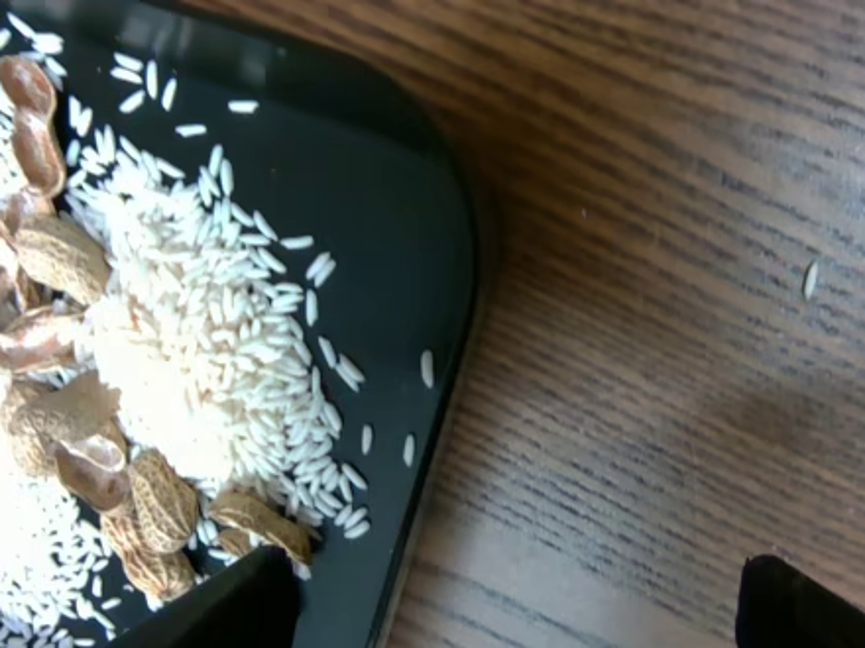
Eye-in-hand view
- Please say distance from gripper finger tip until the black tray at (345, 163).
- 80 mm from the fingertips.
